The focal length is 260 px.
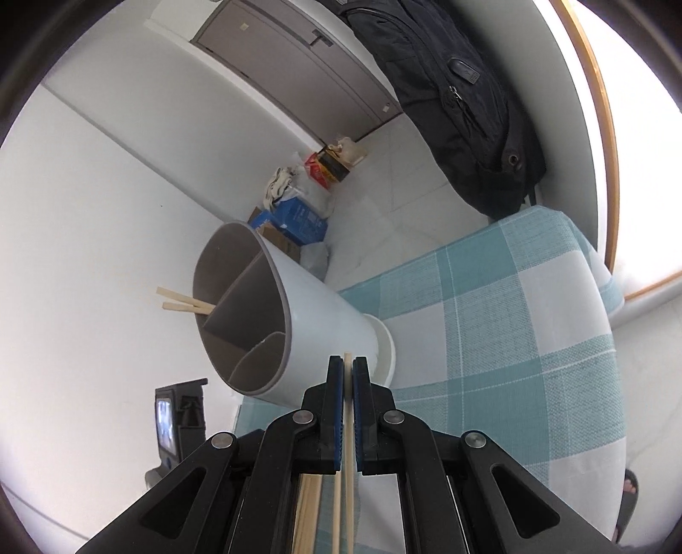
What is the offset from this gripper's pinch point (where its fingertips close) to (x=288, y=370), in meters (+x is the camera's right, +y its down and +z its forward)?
(-0.039, 0.011, 0.030)

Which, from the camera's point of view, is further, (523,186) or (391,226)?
(391,226)

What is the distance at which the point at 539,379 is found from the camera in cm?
13.4

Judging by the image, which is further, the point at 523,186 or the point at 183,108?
the point at 183,108

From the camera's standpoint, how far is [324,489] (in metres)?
0.20

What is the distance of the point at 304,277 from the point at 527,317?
0.551 ft

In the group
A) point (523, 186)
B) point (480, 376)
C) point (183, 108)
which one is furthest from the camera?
point (183, 108)

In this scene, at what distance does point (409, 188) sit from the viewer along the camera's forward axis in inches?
45.89

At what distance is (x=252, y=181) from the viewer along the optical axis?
155.9cm

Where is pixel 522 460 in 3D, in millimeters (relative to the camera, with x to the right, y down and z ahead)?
(109, 103, 113)

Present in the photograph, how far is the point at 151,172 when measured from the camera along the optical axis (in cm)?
96.6

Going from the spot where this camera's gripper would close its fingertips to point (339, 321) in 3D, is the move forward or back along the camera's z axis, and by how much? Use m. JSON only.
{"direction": "forward", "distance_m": 0.062}

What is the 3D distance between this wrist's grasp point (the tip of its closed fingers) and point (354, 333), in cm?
7.2

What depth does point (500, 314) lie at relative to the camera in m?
0.18

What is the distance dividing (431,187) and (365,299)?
954mm

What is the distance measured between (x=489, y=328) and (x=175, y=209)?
1.39 m

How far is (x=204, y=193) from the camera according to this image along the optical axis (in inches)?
49.16

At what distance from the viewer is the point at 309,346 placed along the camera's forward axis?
0.540 feet

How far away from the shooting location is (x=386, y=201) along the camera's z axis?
1.24 m

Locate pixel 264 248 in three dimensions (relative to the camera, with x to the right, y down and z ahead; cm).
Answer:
(-5.5, -3.1, 16.5)

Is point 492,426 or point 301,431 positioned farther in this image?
point 492,426

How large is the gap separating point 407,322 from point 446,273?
6.1cm

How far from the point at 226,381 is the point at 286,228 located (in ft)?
3.91

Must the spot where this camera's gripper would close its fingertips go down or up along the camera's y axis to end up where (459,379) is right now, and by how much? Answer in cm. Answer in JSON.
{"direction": "down", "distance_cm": 2.7}

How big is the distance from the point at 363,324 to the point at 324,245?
1.12 m

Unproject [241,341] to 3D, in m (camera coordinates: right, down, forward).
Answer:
(-0.097, 0.041, 0.221)

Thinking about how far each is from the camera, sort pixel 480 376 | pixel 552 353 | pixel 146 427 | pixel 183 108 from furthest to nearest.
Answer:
pixel 183 108 > pixel 146 427 > pixel 480 376 > pixel 552 353
